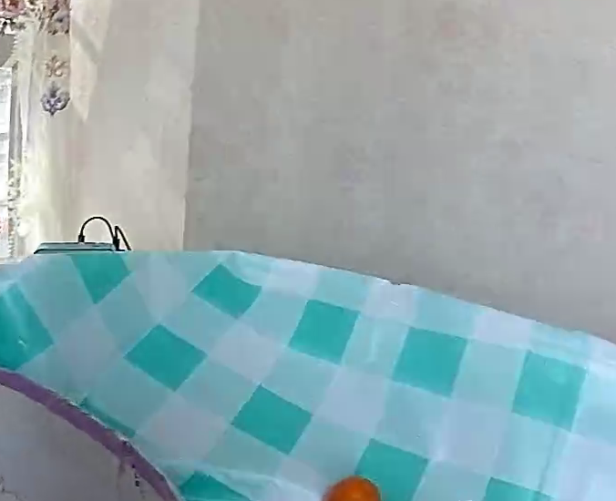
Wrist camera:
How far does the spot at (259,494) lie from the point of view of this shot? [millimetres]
425mm

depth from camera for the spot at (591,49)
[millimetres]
740mm

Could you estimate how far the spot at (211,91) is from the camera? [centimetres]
91.6cm

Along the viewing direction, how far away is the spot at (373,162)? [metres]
0.978m

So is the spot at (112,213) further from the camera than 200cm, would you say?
no

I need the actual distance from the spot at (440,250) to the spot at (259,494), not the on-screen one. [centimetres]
59.2cm

